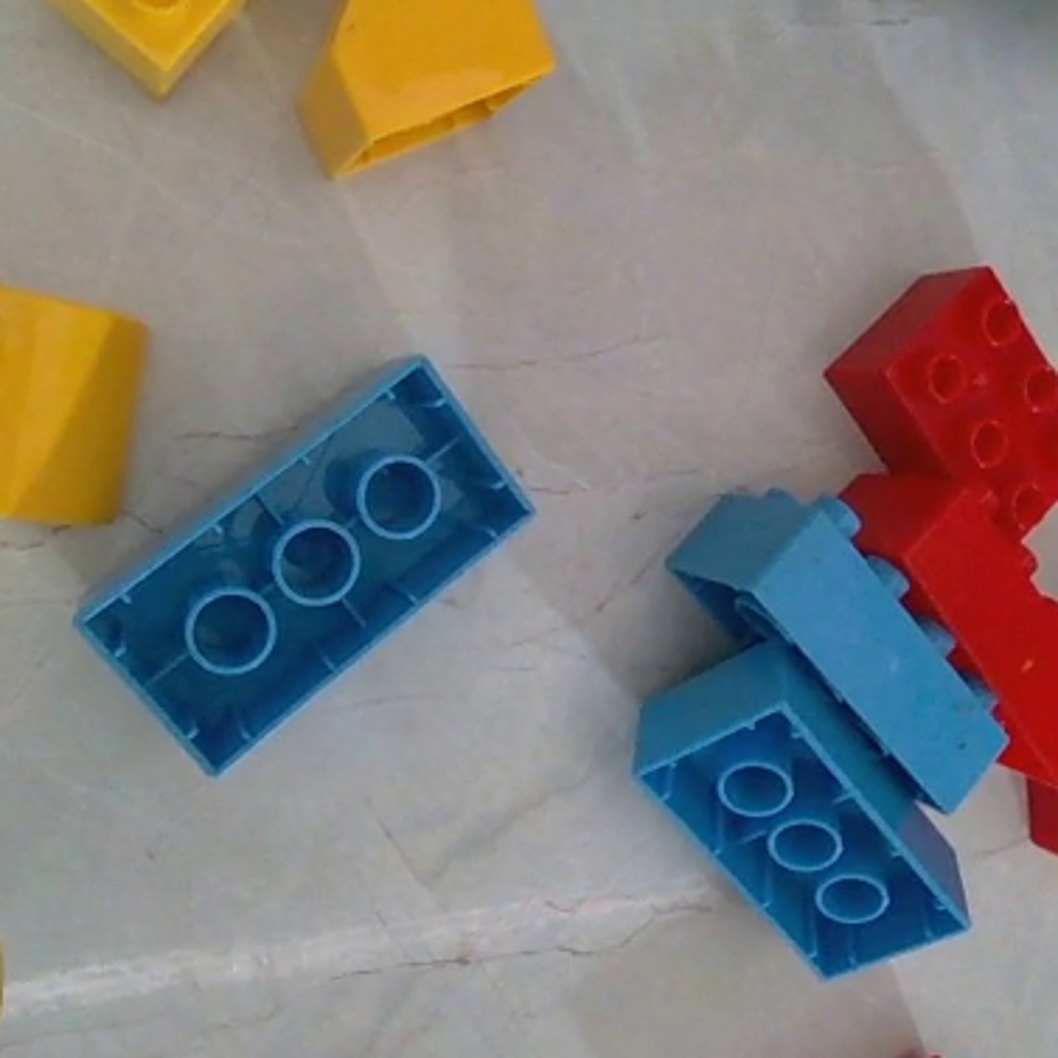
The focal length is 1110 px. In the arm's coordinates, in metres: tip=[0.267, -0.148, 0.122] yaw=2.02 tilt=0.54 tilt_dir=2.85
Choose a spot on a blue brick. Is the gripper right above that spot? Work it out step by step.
Blue brick: pixel (307, 559)
Going straight down, the gripper lands at: (311, 689)
Error right in the picture ≈ -0.003 m
Error up in the picture ≈ 0.025 m
Picture right, in the arm's axes = (cos(yaw), sin(yaw)) = (cos(2.02), sin(2.02)) = (-0.434, 0.901)
Picture up, in the arm's axes = (-sin(yaw), cos(yaw)) = (-0.901, -0.434)
Move = error right × picture right + error up × picture up = -0.003 × (-0.434, 0.901) + 0.025 × (-0.901, -0.434) = (-0.021, -0.014) m
Goal = tip + move = (0.267, -0.148) + (-0.021, -0.014) = (0.246, -0.162) m
Length of the move = √((-0.021)² + (-0.014)²) = 0.025 m
Lined up (within 0.02 m)? 0.025 ≥ 0.02, so no
